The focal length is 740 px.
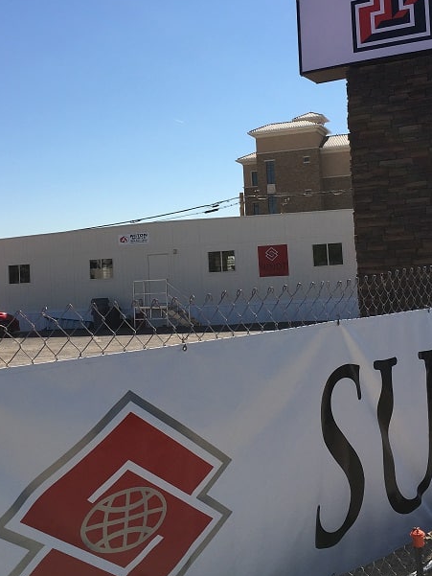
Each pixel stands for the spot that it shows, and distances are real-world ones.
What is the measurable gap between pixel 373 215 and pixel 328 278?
70.0 feet

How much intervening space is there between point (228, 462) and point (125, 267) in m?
30.3

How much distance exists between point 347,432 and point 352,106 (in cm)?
603

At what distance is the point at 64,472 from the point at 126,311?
30167mm

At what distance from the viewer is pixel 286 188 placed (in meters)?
53.3

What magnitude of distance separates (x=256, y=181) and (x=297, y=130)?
5841mm

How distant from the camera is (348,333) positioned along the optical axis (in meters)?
3.87

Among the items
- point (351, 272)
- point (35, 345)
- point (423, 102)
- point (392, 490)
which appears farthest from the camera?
point (351, 272)

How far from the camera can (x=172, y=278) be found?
32.3m

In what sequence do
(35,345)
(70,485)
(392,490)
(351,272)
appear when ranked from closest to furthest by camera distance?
1. (70,485)
2. (392,490)
3. (35,345)
4. (351,272)

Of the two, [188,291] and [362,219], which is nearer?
[362,219]

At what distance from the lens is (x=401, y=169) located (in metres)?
8.69

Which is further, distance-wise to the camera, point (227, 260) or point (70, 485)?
point (227, 260)

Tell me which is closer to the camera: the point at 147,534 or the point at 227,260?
the point at 147,534

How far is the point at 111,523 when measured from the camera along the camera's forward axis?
2.54 meters

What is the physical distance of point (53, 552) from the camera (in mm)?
2380

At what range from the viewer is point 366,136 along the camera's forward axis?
8.87 metres

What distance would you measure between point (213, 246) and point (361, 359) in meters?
27.8

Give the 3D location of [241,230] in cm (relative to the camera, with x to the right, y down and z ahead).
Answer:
(109, -245, 3113)

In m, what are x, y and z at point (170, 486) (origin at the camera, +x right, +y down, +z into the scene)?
(-0.17, 0.73, 2.77)

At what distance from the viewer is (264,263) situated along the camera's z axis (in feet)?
101

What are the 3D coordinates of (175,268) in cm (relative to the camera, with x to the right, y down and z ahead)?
(-177, -86, 3229)

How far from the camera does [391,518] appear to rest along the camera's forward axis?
4255 millimetres
